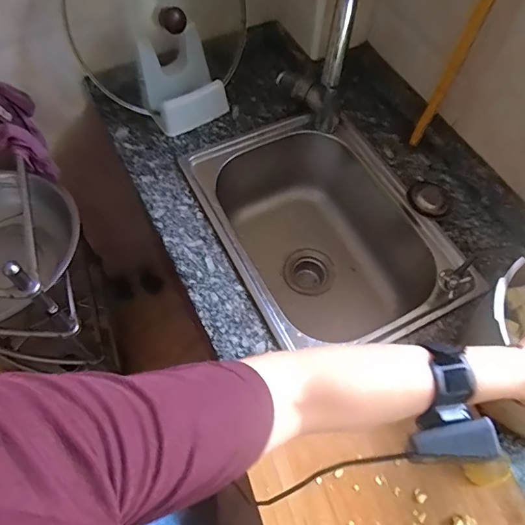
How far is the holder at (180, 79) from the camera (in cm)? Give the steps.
Endpoints: (144, 39), (186, 132)
Real size ≈ 19.9 cm
Size in pixels = √((186 - 144)² + (132 - 39)²) = 102 px
Focal length ≈ 440 px
Distance from the camera = focal length × real size / size in pixels = 440 × 19.9 / 102 = 85.8 cm
